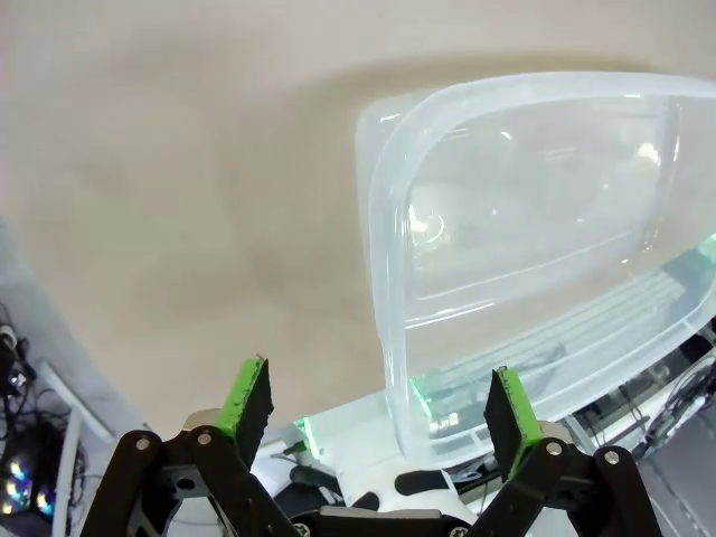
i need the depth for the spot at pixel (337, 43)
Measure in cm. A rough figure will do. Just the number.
18
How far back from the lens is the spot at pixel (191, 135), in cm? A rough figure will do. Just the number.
18
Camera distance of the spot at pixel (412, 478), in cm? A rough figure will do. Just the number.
35
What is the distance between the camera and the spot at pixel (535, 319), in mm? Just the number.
337
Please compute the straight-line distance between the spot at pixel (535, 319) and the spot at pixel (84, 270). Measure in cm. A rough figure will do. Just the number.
35
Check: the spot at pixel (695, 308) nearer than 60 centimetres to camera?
yes
